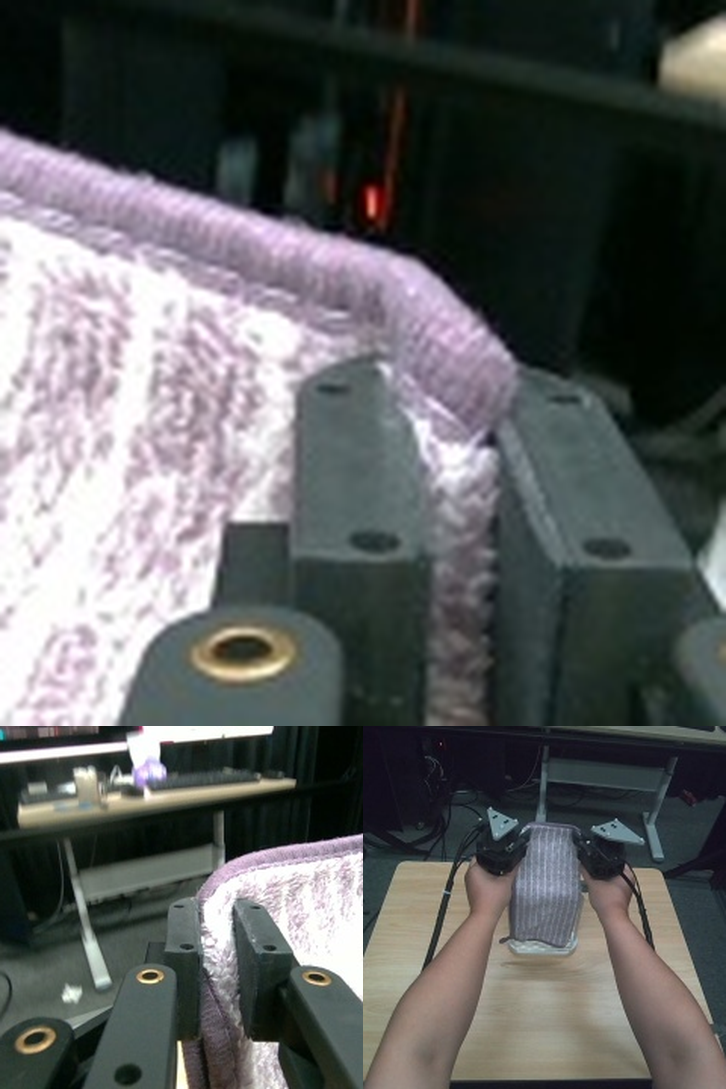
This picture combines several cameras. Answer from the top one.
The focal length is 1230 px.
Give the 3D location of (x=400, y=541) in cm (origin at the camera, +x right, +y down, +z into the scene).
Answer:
(0.2, 1.2, 8.0)

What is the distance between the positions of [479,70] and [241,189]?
2.920ft

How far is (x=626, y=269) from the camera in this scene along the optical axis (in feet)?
6.396

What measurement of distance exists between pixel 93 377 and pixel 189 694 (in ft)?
0.181

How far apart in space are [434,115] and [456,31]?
0.444 ft

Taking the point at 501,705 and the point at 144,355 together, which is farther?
the point at 144,355

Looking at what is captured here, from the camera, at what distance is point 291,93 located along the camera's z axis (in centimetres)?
186.9

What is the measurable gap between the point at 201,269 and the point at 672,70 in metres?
1.008

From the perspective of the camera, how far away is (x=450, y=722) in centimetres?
9.5

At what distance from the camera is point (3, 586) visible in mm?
106

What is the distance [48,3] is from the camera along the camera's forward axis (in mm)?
1145

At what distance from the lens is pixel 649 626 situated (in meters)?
0.079

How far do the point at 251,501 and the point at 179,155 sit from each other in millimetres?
1389

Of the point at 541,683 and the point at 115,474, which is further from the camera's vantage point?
the point at 115,474

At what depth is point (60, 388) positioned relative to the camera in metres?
0.115

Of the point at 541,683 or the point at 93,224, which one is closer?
the point at 541,683

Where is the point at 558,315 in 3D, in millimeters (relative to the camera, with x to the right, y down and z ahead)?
(240, -58, 1531)

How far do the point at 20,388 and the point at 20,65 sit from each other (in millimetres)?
1288

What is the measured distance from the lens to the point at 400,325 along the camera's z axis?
12.1cm

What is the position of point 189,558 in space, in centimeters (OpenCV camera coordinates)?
(-1.5, 1.7, 10.5)

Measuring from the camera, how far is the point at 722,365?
6.312 feet
